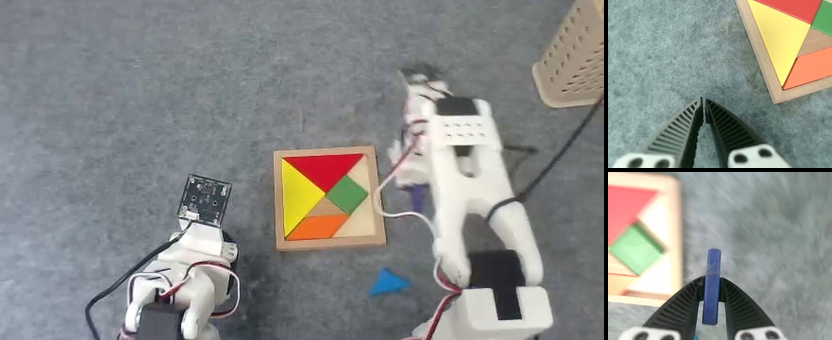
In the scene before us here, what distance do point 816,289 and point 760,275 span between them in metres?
0.06

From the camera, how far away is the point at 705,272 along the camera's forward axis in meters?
0.16

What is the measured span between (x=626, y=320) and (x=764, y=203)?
200mm

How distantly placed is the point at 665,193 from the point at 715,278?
0.08 metres

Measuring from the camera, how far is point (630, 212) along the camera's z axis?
0.429ft

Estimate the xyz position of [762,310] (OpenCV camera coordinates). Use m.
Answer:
(0.025, 0.033, 0.092)

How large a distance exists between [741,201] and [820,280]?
0.363ft

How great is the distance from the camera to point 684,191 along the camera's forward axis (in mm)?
130

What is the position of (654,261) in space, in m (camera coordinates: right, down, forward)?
(-0.059, 0.007, 0.148)

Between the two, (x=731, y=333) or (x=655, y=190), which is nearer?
(x=731, y=333)

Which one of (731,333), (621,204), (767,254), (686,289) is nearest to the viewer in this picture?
(731,333)

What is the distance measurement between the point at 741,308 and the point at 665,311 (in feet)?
0.14

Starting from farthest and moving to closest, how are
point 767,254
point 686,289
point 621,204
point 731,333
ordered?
point 767,254, point 621,204, point 686,289, point 731,333

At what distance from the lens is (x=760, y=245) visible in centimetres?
14.7

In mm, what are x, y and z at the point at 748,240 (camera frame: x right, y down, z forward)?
(28, -13, 146)

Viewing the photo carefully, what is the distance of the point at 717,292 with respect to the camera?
0.11 metres

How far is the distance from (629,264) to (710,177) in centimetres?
10.8

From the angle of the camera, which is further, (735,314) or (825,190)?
(825,190)

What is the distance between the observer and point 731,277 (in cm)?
16.2

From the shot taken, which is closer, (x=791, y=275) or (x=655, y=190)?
(x=655, y=190)

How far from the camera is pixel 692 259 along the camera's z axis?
15.6 centimetres

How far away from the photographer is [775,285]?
163 millimetres

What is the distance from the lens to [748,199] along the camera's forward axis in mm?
131
